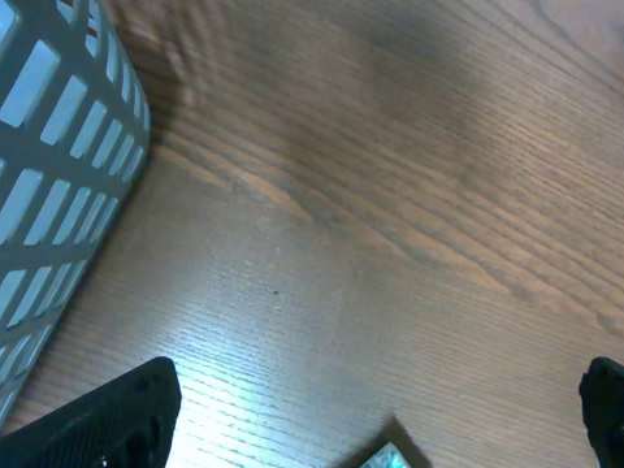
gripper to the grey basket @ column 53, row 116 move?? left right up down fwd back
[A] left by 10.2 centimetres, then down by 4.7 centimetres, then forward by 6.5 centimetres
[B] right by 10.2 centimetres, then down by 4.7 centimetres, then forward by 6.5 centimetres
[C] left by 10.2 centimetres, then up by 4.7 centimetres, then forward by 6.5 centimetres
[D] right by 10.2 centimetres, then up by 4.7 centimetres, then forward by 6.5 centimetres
C
